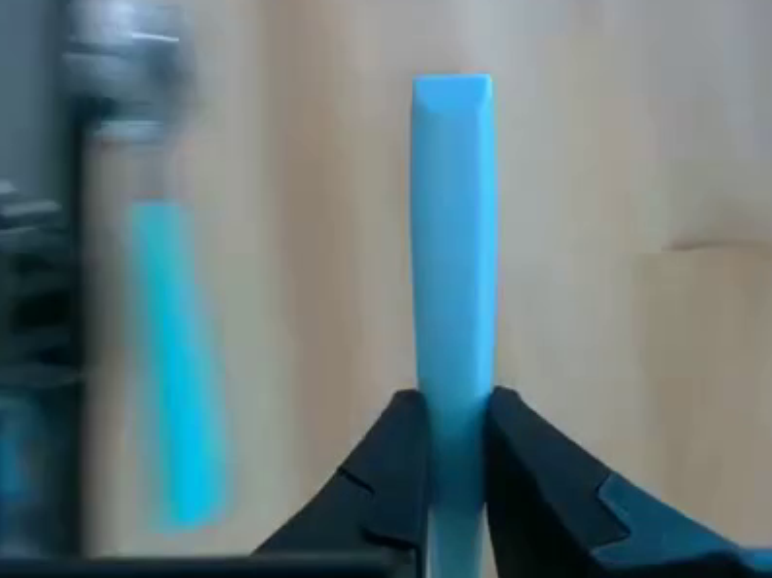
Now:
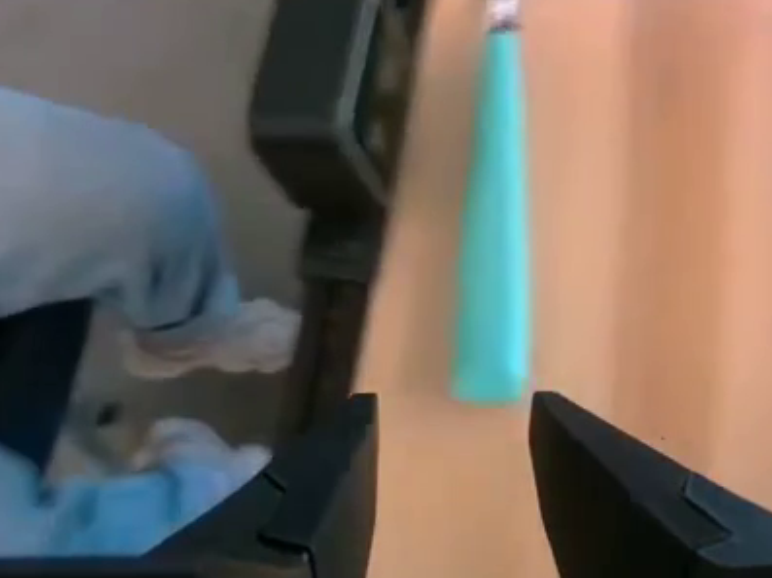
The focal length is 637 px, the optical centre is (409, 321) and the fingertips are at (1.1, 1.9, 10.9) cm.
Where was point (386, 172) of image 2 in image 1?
[73, 357]
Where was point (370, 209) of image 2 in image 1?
[59, 398]
